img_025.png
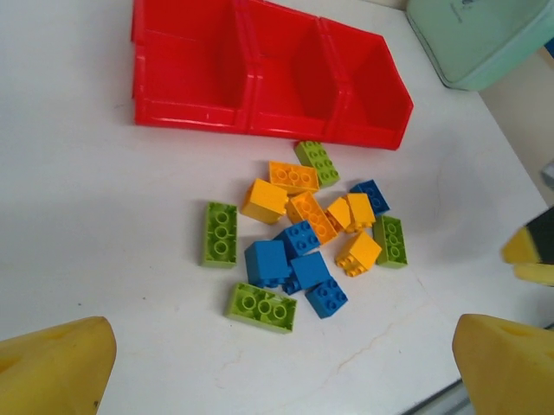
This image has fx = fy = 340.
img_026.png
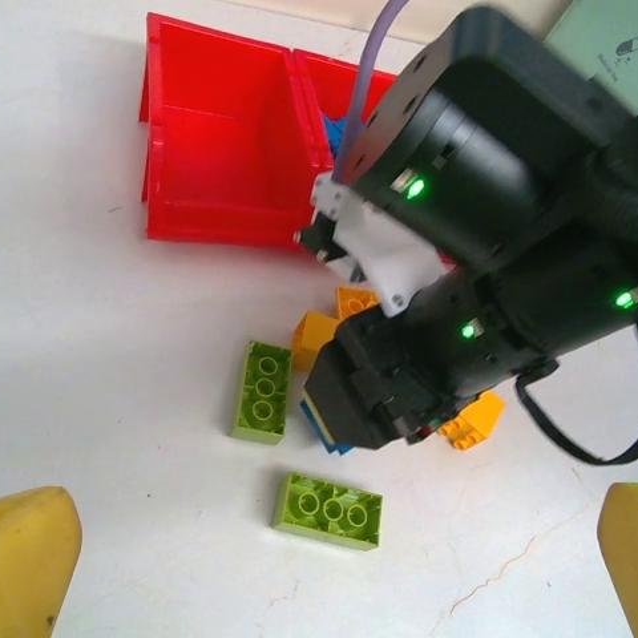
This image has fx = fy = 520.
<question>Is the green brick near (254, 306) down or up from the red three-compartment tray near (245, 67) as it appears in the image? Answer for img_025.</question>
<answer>down</answer>
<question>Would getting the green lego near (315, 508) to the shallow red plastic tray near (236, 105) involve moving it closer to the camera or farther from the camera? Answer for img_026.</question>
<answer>farther</answer>
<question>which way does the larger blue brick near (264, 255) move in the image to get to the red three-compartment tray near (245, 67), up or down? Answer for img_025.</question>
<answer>up</answer>
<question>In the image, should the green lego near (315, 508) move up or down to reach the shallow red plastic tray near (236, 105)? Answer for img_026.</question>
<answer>up</answer>
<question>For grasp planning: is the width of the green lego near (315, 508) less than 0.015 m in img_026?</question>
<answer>no</answer>
